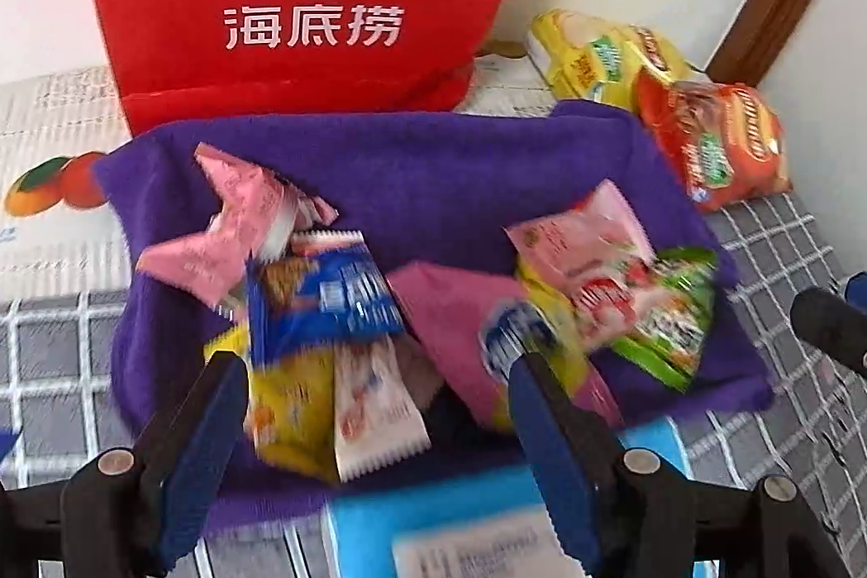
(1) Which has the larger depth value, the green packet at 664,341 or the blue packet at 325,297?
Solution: The green packet
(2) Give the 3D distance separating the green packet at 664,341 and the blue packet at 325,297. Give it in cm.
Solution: 19.5 centimetres
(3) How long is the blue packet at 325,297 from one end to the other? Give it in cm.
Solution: 5.7 centimetres
